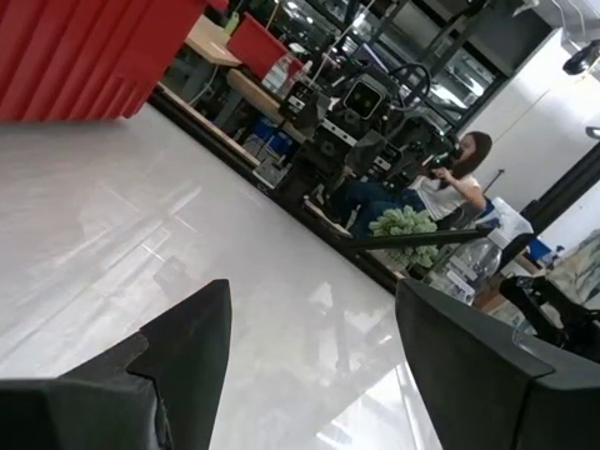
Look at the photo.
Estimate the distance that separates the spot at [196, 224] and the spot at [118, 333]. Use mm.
around 232 millimetres

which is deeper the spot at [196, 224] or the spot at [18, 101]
the spot at [196, 224]

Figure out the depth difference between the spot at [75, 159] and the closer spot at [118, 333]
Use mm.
around 146 millimetres

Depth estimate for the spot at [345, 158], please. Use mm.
around 604 millimetres

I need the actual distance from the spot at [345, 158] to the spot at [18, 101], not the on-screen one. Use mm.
around 410 millimetres

